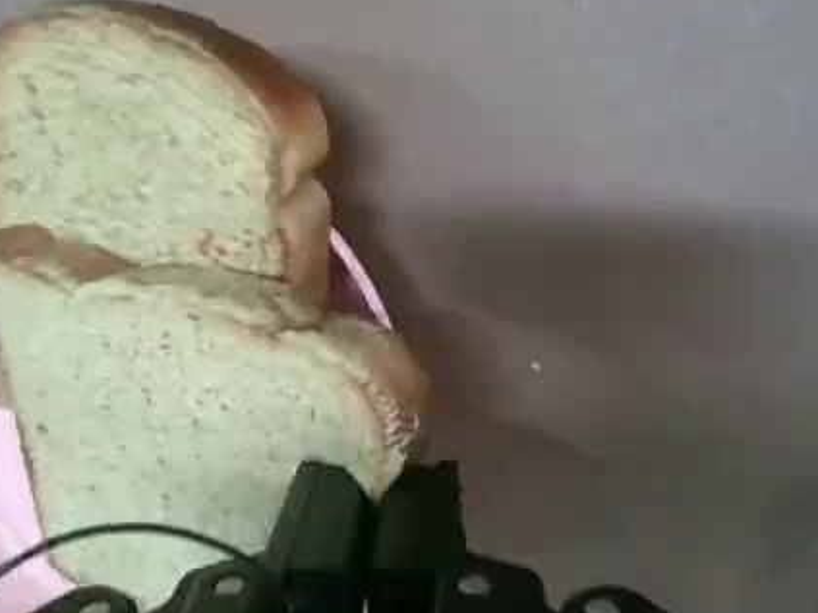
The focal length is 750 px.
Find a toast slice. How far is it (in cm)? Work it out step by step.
Pixel: (138, 132)
Endpoints: (134, 261), (186, 13)
Size in the image = √((186 − 134)² + (261 − 13)²) = 253 px
True size ≈ 5.9 cm
Distance from the camera = focal length × true size / size in the image = 750 × 5.9 / 253 = 17.5 cm
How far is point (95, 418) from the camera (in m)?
0.170
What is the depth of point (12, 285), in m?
0.172
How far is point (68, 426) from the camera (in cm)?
17.4
